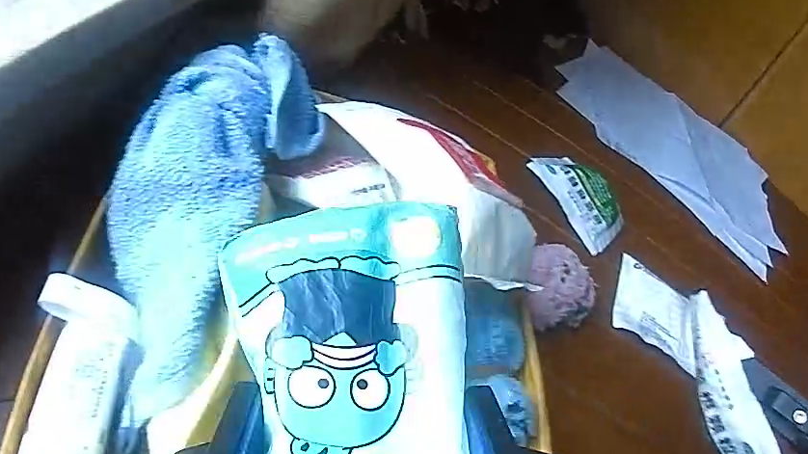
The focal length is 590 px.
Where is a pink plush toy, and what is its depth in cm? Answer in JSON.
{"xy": [564, 299], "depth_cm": 31.9}
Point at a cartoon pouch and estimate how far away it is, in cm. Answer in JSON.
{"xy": [345, 303], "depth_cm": 11.5}
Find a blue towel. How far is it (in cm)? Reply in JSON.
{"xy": [184, 190], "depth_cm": 20.8}
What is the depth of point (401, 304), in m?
0.12
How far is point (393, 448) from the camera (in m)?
0.11
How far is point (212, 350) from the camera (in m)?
0.17
